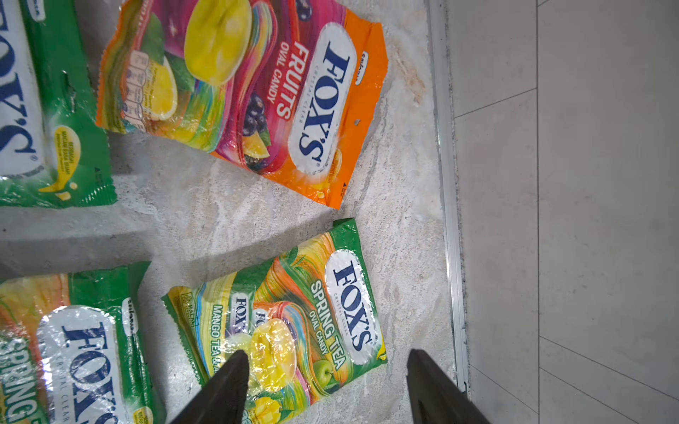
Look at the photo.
**Question:** Could you estimate how far the spot at (308, 396) is from the camera?
**Answer:** Roughly 19.0 cm from the viewpoint.

**Question:** Could you estimate how far the spot at (412, 198) is from the camera?
**Answer:** Roughly 23.6 cm from the viewpoint.

**Question:** Could you estimate how far the spot at (109, 406) is from the camera?
**Answer:** Roughly 15.4 cm from the viewpoint.

**Question:** Could you estimate how far the spot at (82, 313) is from the camera?
**Answer:** Roughly 13.9 cm from the viewpoint.

**Question:** Could you estimate how far the spot at (361, 275) is from the camera?
**Answer:** Roughly 21.1 cm from the viewpoint.

**Question:** Could you estimate how far the spot at (350, 217) is from the camera?
**Answer:** Roughly 20.9 cm from the viewpoint.

**Question:** does the spot at (159, 251) sit further than 34 cm away from the lens
Return a boolean.
**Answer:** False

